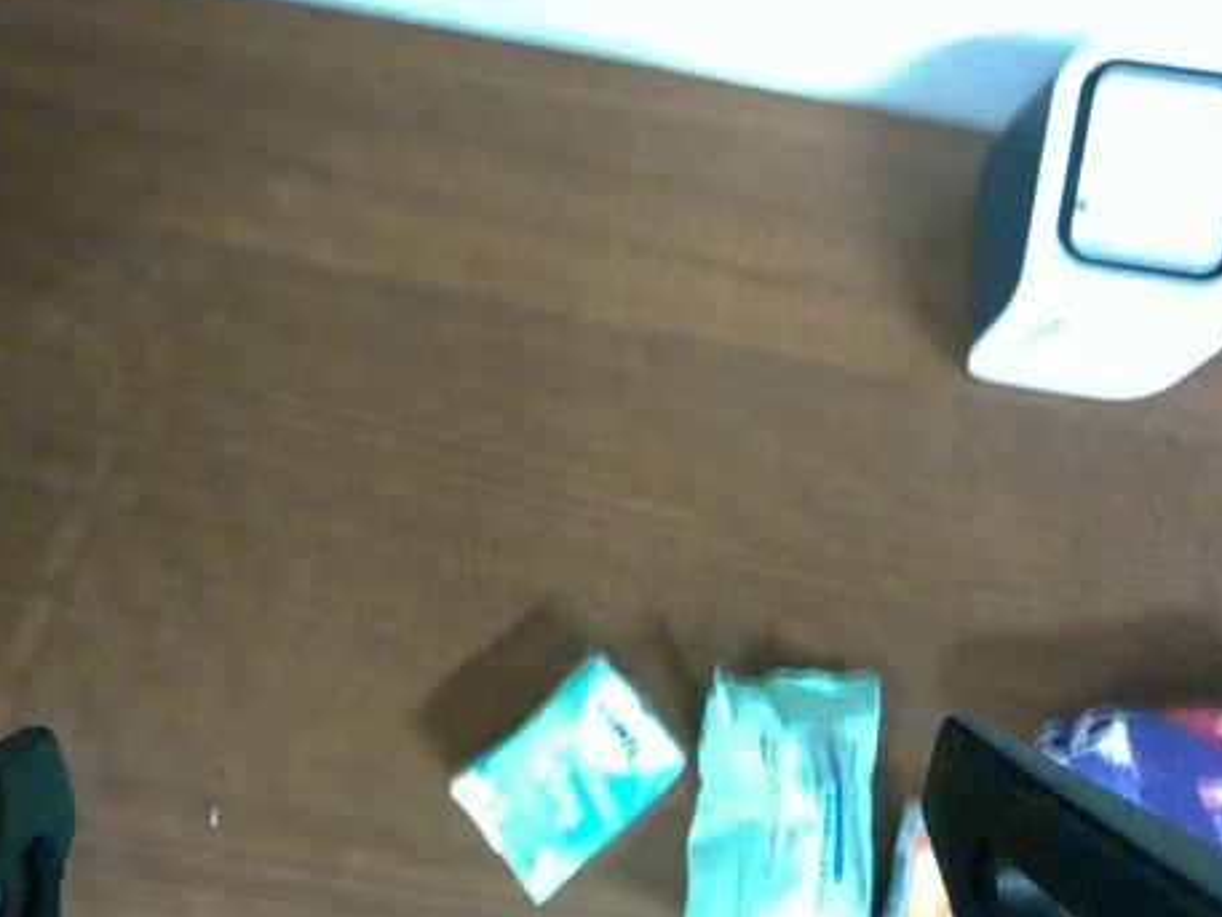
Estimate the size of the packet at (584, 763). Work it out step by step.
True size ≈ 7.7 cm
Opposite edges: (490, 847), (649, 707)
Size in the image = √((649 - 490)² + (847 - 707)²) = 212 px
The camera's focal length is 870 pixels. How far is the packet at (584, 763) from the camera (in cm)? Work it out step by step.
Depth = focal length · true size / size in the image = 870 · 7.7 / 212 = 31.6 cm
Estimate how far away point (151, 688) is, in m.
0.35
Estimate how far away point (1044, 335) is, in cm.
36.2
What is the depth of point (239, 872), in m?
0.33
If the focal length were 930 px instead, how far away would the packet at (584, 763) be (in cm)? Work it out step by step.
Depth = focal length · true size / size in the image = 930 · 7.7 / 212 = 33.8 cm
